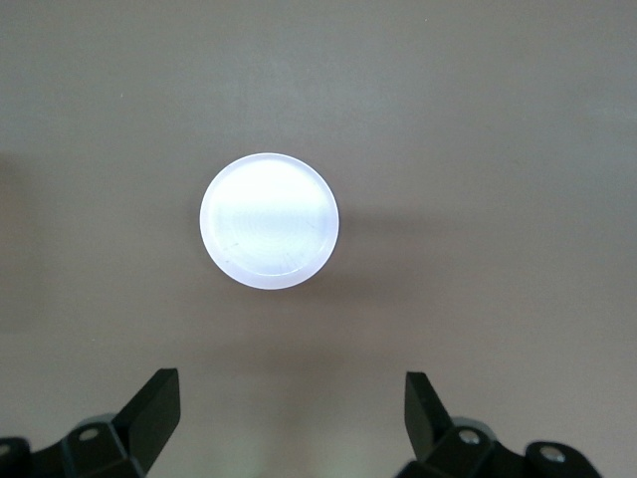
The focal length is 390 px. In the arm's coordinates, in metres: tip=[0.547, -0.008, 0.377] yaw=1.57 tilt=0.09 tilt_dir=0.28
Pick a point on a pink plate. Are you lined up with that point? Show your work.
Pink plate: at (269, 220)
Where the gripper would land: (303, 230)
Error right in the picture ≈ -0.046 m
Error up in the picture ≈ 0.015 m
Picture right, in the arm's axes = (cos(yaw), sin(yaw)) = (cos(1.57), sin(1.57)) = (0.001, 1.000)
Picture up, in the arm's axes = (-sin(yaw), cos(yaw)) = (-1.000, 0.001)
Move = error right × picture right + error up × picture up = -0.046 × (0.001, 1.000) + 0.015 × (-1.000, 0.001) = (-0.015, -0.046) m
Goal = tip + move = (0.547, -0.008) + (-0.015, -0.046) = (0.532, -0.054) m
Distance to move = √((-0.015)² + (-0.046)²) = 0.048 m
Lined up (within 0.02 m)? 0.048 ≥ 0.02, so no
